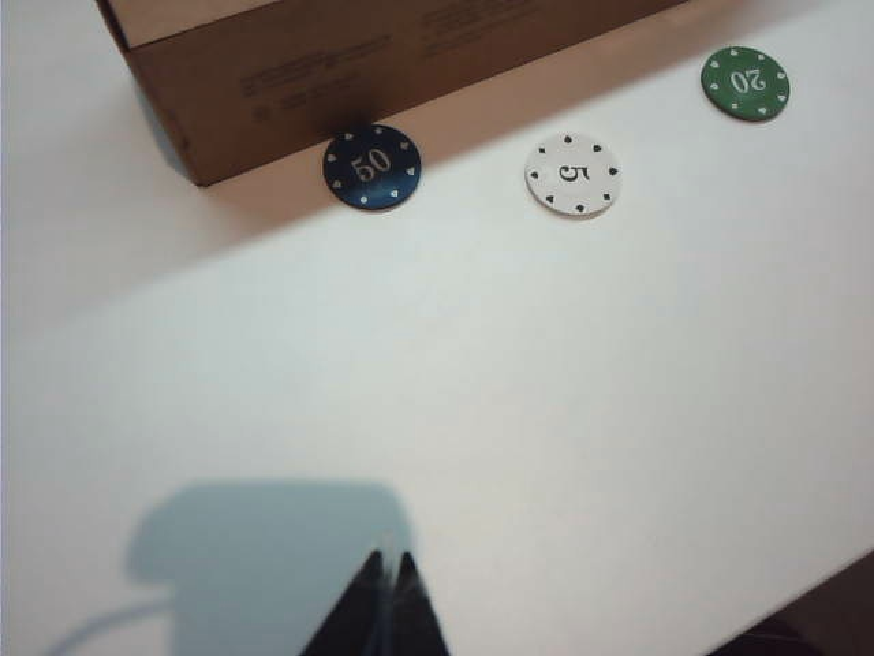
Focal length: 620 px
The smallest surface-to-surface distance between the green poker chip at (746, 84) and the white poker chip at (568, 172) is 2 inches.
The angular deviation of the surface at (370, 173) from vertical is 89°.
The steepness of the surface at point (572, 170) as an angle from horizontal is 1°.
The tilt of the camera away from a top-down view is 21°.
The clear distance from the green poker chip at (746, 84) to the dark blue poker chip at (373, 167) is 5 inches.
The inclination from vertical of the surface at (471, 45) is 3°.
